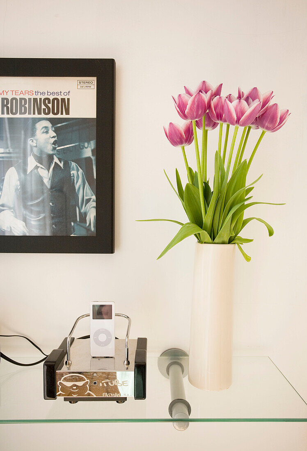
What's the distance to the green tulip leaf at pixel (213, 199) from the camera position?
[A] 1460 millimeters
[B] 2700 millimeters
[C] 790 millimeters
C
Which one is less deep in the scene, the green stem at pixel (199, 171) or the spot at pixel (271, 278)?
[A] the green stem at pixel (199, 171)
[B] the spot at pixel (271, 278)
A
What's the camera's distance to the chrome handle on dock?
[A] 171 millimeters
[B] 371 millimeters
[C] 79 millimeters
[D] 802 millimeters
D
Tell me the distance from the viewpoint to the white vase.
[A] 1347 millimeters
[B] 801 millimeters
B
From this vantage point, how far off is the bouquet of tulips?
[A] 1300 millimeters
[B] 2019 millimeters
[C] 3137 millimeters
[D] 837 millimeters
D
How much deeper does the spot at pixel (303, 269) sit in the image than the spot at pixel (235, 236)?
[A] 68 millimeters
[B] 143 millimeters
B
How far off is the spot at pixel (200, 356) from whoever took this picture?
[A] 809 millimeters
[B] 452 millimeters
A
